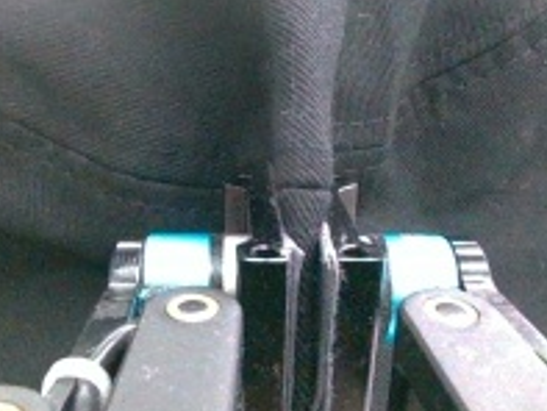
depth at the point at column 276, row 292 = 8.5 centimetres.
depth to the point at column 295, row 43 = 9.4 centimetres.
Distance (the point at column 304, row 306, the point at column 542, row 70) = 10.1 centimetres.
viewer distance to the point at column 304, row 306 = 9.2 centimetres.
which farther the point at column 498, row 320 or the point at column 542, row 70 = The point at column 542, row 70.
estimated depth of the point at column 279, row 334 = 8.6 centimetres.
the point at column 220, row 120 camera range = 11.0 centimetres.
